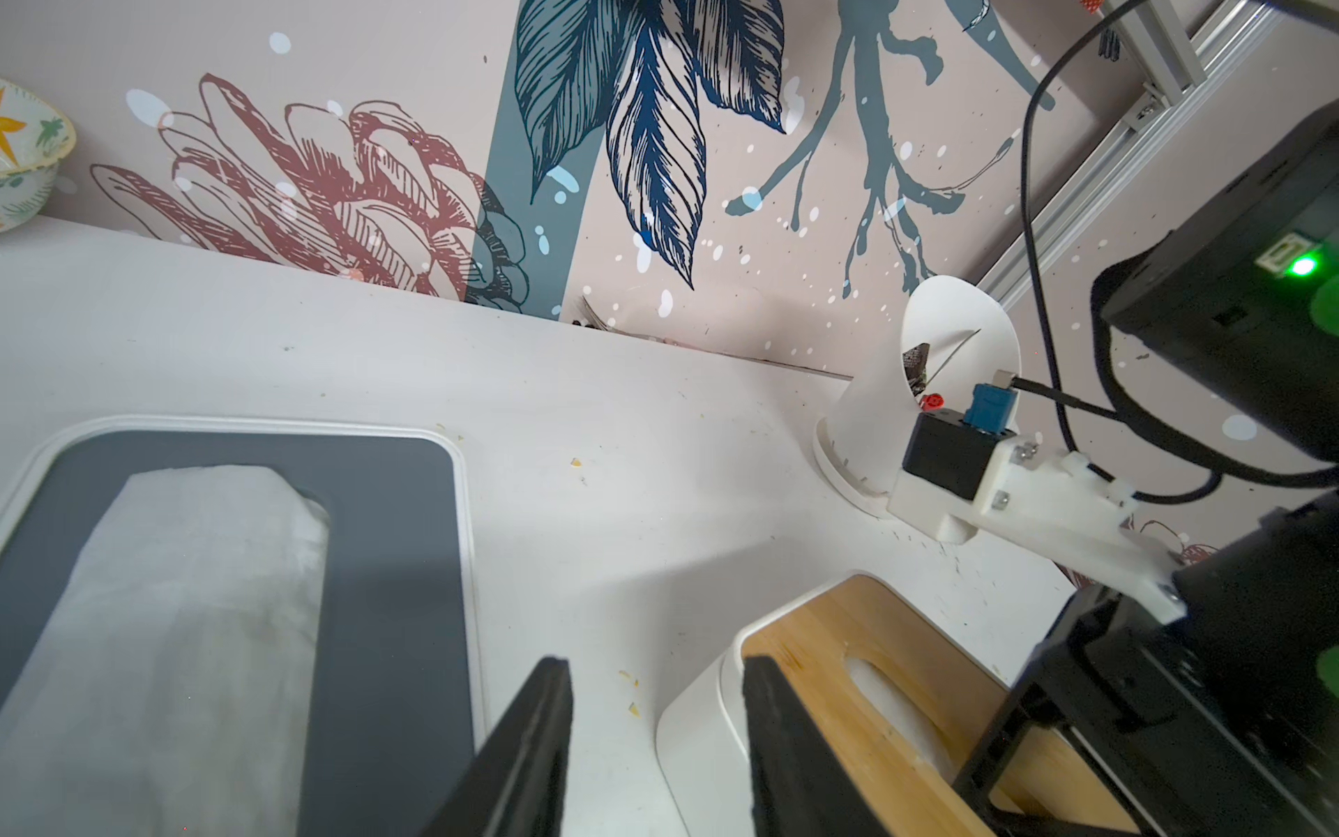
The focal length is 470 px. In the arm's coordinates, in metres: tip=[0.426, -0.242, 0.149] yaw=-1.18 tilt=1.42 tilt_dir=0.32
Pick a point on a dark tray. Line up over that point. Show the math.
Dark tray: pixel (392, 579)
Where the gripper would land: below the image
Offset right in the image ~ -0.073 m
Offset up in the image ~ 0.084 m
Image right, in the arm's axes = (cos(yaw), sin(yaw)) = (cos(-1.18), sin(-1.18)) = (0.381, -0.925)
Image up, in the arm's axes = (-sin(yaw), cos(yaw)) = (0.925, 0.381)
Move = offset right * image right + offset up * image up = -0.073 * (0.381, -0.925) + 0.084 * (0.925, 0.381) = (0.050, 0.100) m
New position = tip + move = (0.426, -0.242) + (0.050, 0.100) = (0.476, -0.142) m
Length of the move = sqrt(0.050**2 + 0.100**2) = 0.112 m
Lined up to begin with (within 0.02 m)? 0.112 >= 0.02, so no
